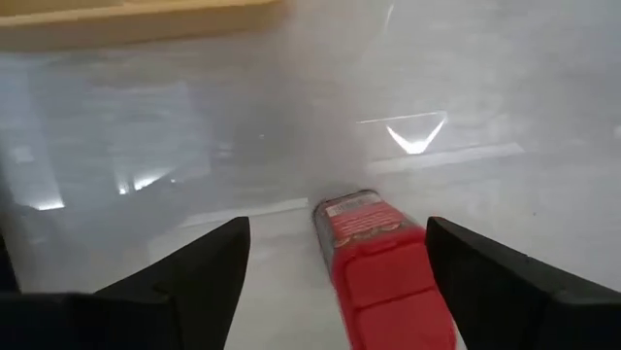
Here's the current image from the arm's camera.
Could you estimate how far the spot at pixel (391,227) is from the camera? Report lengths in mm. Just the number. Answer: 137
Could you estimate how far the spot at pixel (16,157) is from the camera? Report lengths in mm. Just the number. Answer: 183
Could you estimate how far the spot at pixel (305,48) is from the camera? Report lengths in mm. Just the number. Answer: 185
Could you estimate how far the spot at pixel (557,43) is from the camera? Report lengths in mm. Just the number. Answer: 198
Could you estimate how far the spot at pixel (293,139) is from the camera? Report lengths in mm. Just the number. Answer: 195
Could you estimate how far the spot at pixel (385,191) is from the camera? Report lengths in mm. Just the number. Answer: 206
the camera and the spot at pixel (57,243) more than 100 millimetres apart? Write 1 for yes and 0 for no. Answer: 1
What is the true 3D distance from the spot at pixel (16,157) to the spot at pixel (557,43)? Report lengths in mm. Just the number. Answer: 338
